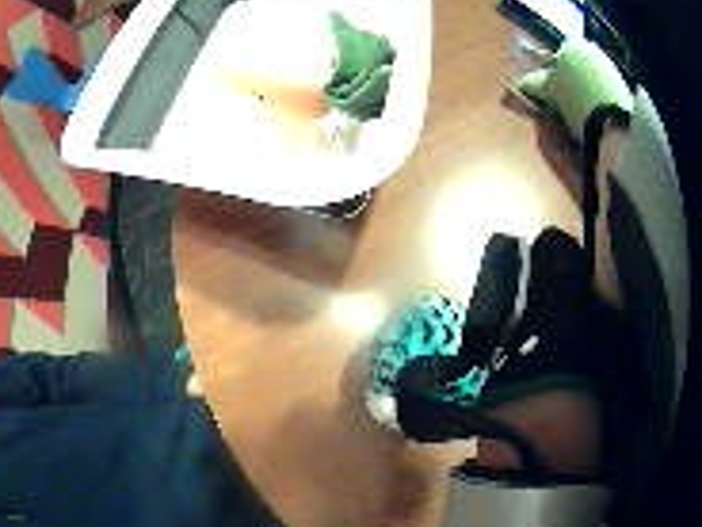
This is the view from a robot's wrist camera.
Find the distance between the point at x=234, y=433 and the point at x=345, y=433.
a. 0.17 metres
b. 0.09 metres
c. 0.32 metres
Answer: b.
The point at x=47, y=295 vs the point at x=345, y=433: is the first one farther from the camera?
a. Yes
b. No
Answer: a.
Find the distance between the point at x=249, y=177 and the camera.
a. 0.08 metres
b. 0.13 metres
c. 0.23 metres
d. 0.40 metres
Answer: b.
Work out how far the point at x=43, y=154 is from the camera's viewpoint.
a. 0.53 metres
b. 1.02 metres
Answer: b.
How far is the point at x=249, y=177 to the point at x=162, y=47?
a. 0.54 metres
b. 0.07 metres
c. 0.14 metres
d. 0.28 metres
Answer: d.
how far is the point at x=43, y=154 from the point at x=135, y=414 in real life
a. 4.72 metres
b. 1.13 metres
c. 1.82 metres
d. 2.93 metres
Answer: c.
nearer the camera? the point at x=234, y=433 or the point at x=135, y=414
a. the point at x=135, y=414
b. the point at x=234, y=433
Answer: b.
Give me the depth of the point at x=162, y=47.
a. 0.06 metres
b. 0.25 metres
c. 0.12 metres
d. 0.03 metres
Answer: b.
